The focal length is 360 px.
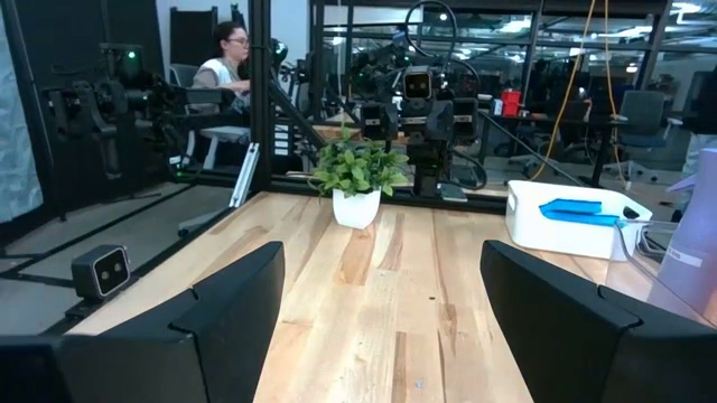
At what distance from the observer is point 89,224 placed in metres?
2.475

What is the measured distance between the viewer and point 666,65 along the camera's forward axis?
394.5cm

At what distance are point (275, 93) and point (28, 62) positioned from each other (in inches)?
100.94

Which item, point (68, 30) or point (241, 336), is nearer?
point (241, 336)

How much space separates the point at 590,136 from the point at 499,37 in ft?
4.896

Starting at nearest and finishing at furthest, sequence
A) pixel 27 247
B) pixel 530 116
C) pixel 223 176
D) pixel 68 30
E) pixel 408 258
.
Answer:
1. pixel 408 258
2. pixel 223 176
3. pixel 27 247
4. pixel 68 30
5. pixel 530 116

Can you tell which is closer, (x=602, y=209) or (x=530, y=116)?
(x=602, y=209)

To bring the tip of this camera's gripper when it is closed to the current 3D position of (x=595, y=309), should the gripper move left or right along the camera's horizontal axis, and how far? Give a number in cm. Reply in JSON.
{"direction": "right", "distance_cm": 3.2}

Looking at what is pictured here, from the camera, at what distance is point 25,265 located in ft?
6.366

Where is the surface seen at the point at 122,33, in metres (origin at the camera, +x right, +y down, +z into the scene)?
(-1.907, -1.343, 2.935)

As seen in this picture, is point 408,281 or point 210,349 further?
point 408,281

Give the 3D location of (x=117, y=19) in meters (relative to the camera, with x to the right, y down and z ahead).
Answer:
(-1.908, -1.419, 2.865)

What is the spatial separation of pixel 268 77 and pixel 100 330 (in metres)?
0.530

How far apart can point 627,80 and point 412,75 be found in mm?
4654

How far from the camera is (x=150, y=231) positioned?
2.418 m

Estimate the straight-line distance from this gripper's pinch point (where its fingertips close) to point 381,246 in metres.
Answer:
0.469

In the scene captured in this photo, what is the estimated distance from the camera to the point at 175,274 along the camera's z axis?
46.5 centimetres

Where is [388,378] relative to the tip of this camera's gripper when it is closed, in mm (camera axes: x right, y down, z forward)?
(18, 144, 214)

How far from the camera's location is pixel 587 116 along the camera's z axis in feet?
12.435

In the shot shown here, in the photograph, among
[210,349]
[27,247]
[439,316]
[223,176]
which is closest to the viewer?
[210,349]

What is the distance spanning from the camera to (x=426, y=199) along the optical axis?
759mm

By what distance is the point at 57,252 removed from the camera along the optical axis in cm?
208.4

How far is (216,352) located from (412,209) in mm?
695

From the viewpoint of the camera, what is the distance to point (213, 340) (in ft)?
0.210

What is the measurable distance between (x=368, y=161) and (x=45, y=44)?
290.8cm

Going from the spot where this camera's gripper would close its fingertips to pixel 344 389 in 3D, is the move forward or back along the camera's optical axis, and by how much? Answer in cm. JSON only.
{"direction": "forward", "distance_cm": 20.2}

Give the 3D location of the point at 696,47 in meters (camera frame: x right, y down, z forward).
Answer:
(3.653, -1.609, 3.873)
